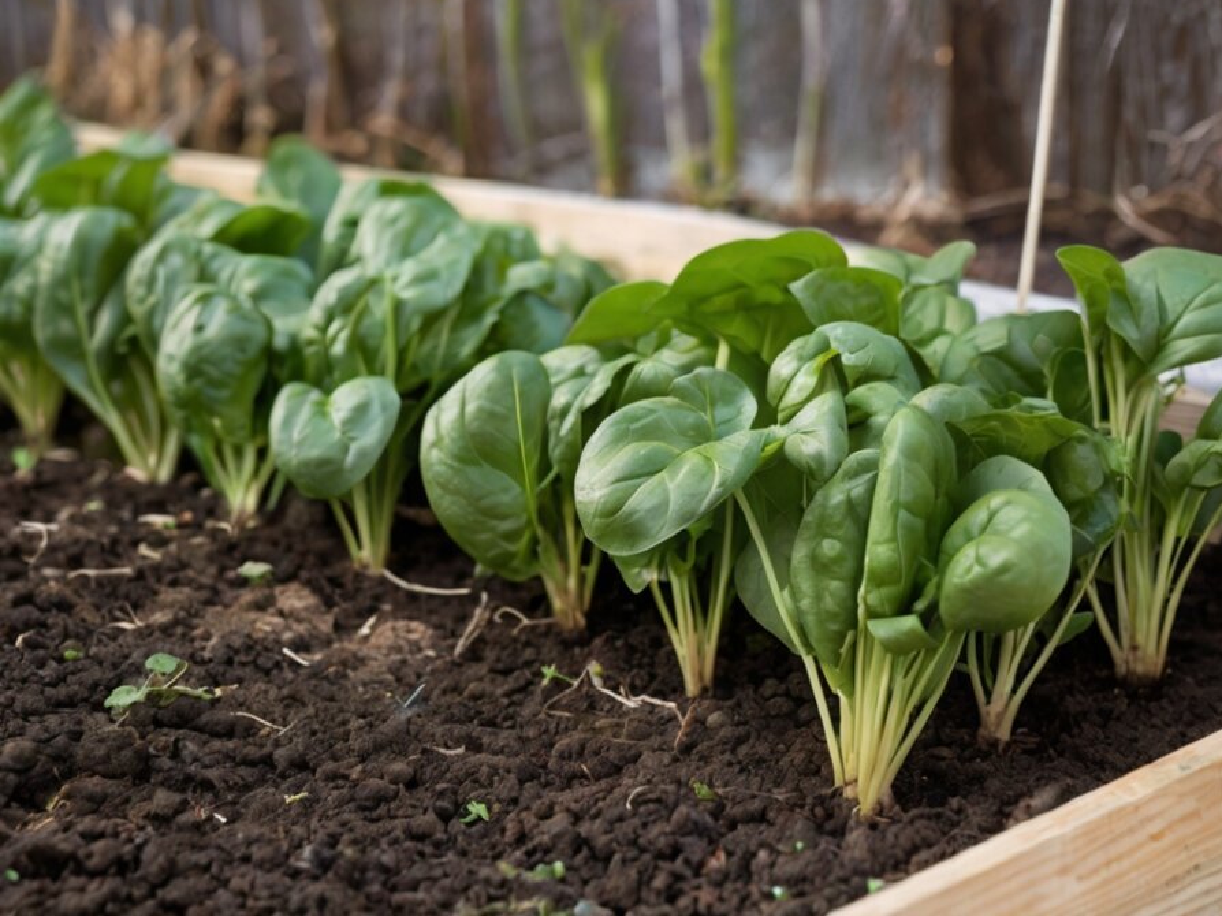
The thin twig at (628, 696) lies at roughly 106 cm from the camera.
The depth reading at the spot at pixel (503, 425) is 106 cm.
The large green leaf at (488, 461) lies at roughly 107 cm from the camera.
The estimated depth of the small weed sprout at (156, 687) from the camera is 105 cm.
